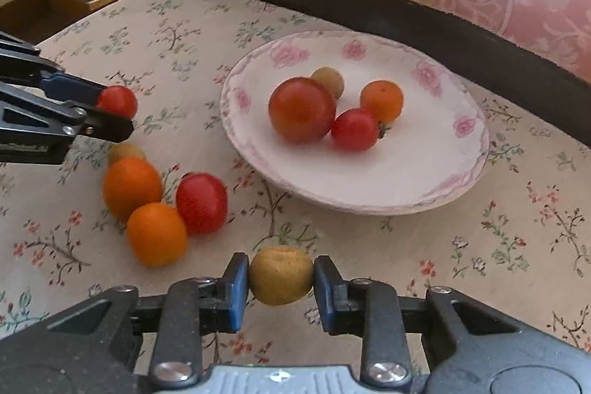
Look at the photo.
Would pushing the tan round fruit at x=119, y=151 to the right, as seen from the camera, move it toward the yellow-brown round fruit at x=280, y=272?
yes
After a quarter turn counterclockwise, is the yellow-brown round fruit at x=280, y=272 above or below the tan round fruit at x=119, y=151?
above
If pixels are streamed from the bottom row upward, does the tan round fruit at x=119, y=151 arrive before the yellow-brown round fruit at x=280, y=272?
no
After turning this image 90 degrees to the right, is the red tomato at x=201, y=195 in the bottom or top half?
top
